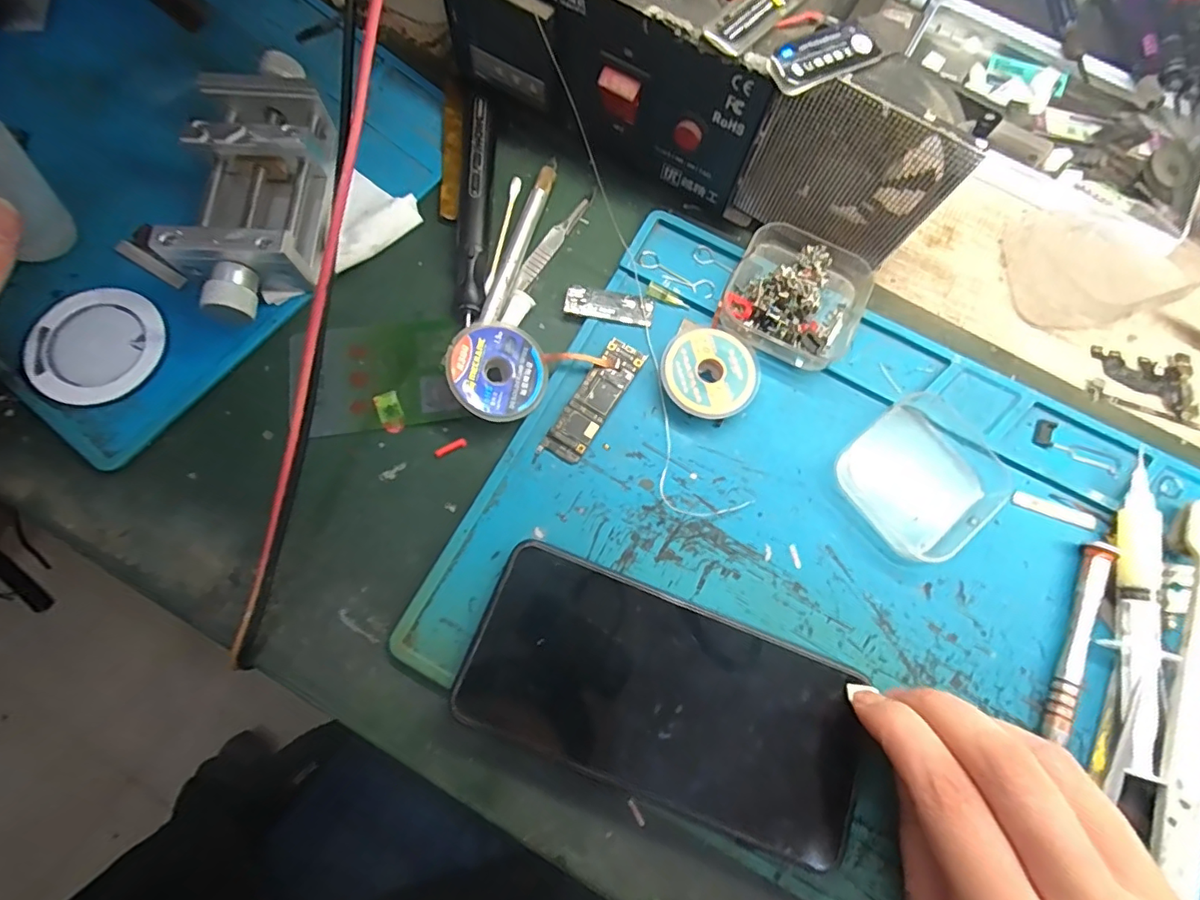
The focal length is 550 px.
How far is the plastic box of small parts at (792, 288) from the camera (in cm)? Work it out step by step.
Opposite edges: (734, 270), (857, 327)
Real size ~ 6.6 cm
Size in pixels = sqrt((857 - 734)**2 + (327 - 270)**2) = 136 px
Depth = focal length * real size / size in pixels = 550 * 6.6 / 136 = 26.7 cm
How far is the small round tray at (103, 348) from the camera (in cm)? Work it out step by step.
Opposite edges: (22, 346), (167, 346)
Real size ~ 6.5 cm
Size in pixels = 167 - 22 = 145 px
Depth = focal length * real size / size in pixels = 550 * 6.5 / 145 = 24.7 cm
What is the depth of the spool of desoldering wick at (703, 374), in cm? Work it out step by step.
Opposite edges: (660, 374), (758, 374)
Real size ~ 4.6 cm
Size in pixels = 758 - 660 = 98 px
Depth = focal length * real size / size in pixels = 550 * 4.6 / 98 = 25.8 cm
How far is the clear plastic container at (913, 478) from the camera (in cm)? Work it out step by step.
Opposite edges: (870, 425), (973, 537)
Real size ~ 7.0 cm
Size in pixels = sqrt((973 - 870)**2 + (537 - 425)**2) = 152 px
Depth = focal length * real size / size in pixels = 550 * 7.0 / 152 = 25.3 cm
